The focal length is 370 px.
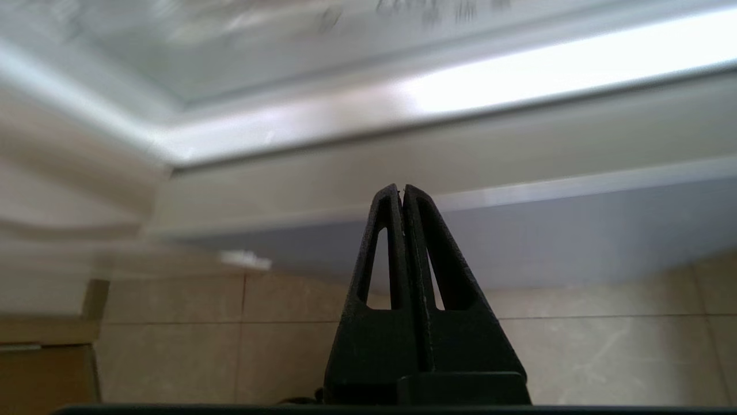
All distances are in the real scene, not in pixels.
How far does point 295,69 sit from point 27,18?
0.538 ft

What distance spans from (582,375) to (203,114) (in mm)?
964

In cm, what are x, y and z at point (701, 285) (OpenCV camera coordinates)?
(73.8, 17.2, 82.1)

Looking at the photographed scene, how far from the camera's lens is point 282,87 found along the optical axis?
0.283 meters

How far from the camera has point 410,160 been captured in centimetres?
28.7

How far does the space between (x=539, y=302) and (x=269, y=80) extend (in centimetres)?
88.6

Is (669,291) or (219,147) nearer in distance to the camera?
(219,147)

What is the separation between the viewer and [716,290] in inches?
31.88

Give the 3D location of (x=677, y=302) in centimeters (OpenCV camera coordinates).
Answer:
(69.4, 21.1, 82.8)

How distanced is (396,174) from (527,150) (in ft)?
0.313

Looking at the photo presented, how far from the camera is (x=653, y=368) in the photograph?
2.682ft

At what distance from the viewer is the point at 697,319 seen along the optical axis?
80.9cm

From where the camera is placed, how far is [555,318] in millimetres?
908

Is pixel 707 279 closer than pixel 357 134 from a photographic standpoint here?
No

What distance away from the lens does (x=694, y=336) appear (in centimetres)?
80.5

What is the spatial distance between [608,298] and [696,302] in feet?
0.554

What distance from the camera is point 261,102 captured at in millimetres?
292

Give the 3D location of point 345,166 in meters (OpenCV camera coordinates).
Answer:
(-0.020, -0.034, 0.302)

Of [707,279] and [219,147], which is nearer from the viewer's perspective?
[219,147]

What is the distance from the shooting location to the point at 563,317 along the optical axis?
902 millimetres

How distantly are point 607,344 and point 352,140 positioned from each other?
875mm
